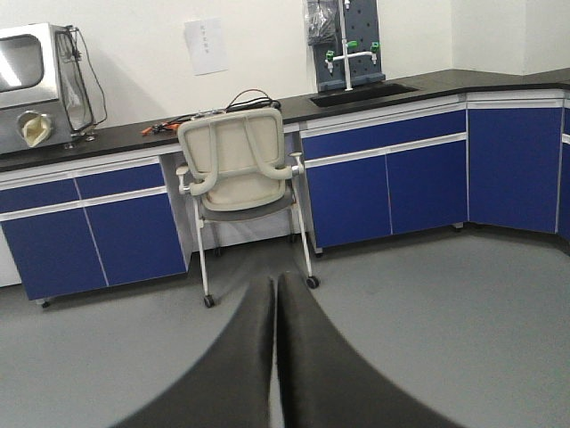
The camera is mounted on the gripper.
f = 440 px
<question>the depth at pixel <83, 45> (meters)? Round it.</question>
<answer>2.4 metres</answer>
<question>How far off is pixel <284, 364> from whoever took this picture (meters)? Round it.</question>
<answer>0.1 metres</answer>
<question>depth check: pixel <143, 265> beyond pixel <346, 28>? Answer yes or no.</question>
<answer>No</answer>
